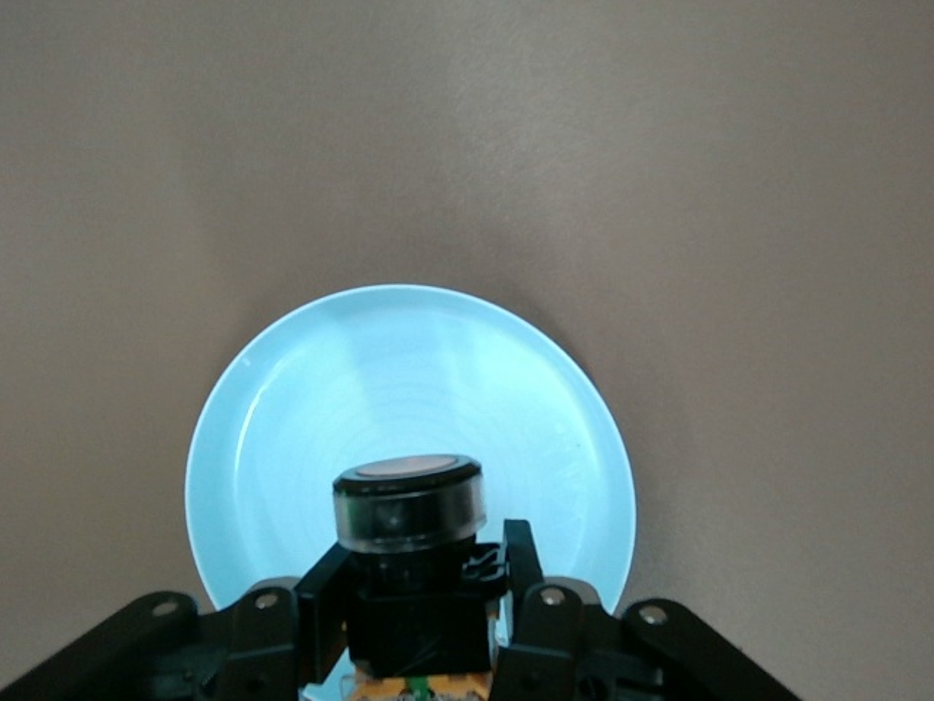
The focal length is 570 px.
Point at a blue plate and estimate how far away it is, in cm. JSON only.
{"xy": [384, 371], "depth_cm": 23.8}
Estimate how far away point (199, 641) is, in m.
0.10
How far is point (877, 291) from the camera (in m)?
0.22
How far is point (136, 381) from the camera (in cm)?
25.2
